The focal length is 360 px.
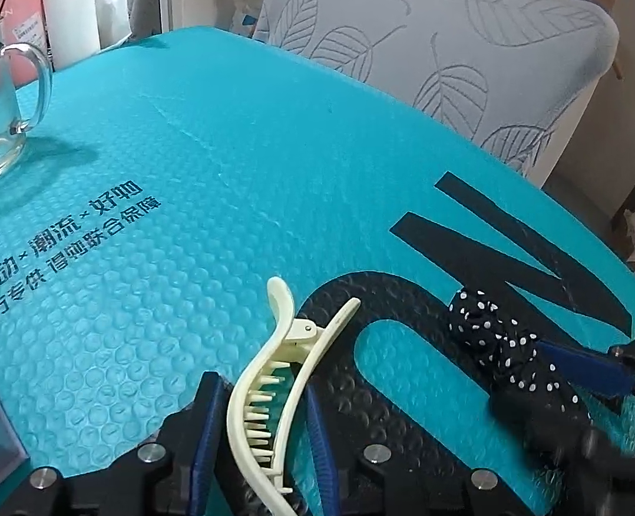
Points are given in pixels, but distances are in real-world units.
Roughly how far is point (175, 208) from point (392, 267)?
4.37 inches

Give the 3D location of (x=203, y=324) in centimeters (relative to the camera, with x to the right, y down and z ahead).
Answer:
(-4.4, 2.6, 13.4)

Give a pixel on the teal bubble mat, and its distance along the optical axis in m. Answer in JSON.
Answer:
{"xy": [156, 223], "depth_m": 0.164}

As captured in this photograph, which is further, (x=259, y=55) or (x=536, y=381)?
(x=259, y=55)

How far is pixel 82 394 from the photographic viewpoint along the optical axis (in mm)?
105

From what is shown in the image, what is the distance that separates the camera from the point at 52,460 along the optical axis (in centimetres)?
8.6

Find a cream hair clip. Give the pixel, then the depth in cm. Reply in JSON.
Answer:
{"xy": [271, 426], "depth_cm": 10.9}

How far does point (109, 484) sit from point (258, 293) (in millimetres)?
101

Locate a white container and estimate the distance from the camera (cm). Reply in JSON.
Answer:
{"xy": [74, 20], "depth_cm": 26.1}

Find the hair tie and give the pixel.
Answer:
(507, 359)

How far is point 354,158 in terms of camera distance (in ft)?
0.74

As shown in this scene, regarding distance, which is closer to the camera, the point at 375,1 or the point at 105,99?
the point at 105,99

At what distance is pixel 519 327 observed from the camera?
13.7 cm

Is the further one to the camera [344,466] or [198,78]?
[198,78]

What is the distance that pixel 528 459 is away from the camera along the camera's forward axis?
11.9cm

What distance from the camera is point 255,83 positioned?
0.28 metres

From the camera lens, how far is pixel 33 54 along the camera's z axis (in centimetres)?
14.1

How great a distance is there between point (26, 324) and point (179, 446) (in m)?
0.10

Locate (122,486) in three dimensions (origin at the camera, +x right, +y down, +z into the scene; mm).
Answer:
(-39, 47, 55)

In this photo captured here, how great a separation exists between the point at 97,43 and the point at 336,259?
1.223 feet

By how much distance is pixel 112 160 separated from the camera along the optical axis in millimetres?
193
